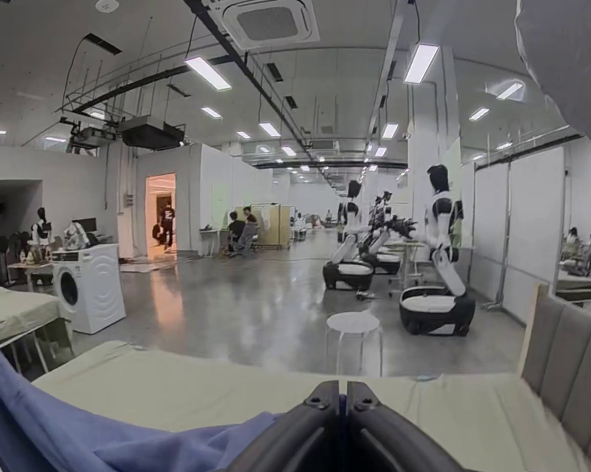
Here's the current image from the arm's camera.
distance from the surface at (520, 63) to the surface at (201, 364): 830 centimeters
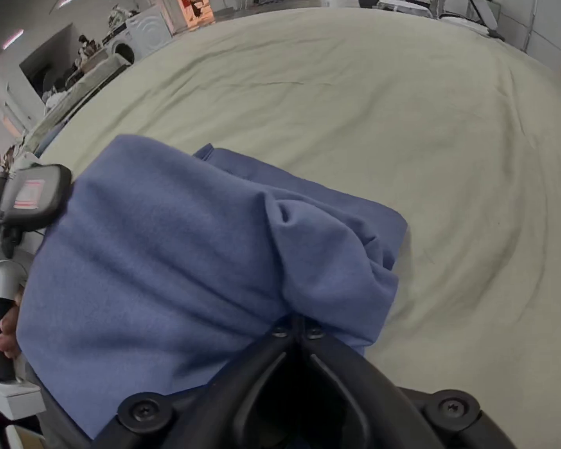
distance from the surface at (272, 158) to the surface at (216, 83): 20 centimeters
